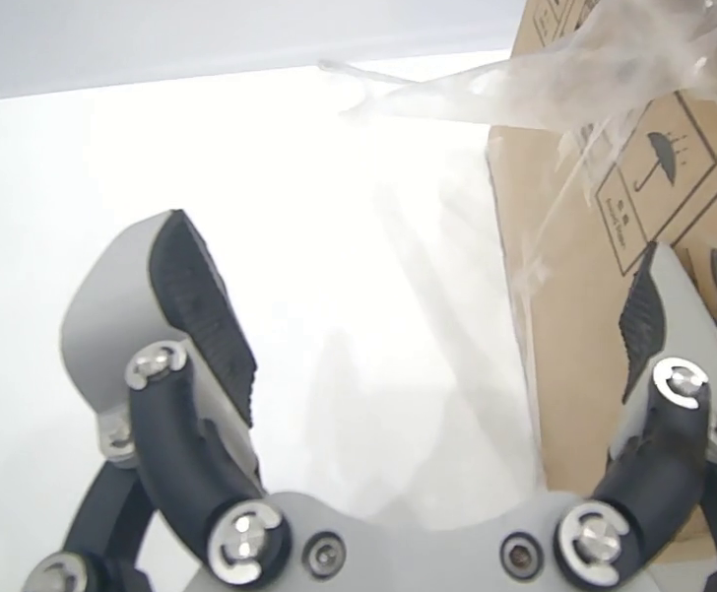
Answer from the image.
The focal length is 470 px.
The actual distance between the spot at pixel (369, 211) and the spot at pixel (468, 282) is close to 0.071 meters.
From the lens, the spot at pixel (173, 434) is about 0.081 meters away.
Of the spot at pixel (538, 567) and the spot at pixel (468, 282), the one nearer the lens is the spot at pixel (538, 567).
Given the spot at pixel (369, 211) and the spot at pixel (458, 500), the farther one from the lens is the spot at pixel (369, 211).
